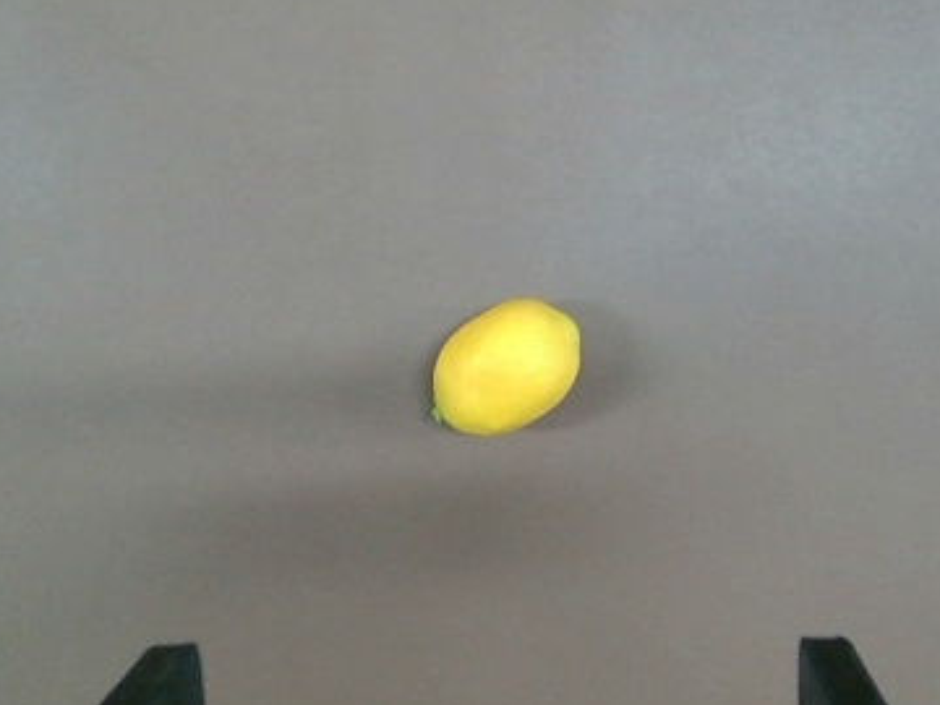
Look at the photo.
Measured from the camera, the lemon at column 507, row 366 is 52.8 centimeters away.
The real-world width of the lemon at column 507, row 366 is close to 7.6 centimeters.
